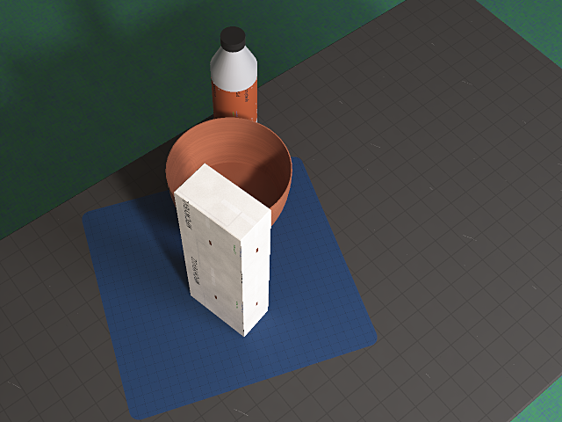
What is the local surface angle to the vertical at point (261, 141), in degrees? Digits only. 7
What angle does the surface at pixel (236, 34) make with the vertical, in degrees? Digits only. 90
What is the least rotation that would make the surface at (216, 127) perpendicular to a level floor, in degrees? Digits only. 3
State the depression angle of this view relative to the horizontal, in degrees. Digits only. 59
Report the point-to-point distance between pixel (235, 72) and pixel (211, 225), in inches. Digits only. 11.1
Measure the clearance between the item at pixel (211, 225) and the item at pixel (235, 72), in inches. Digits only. 7.8
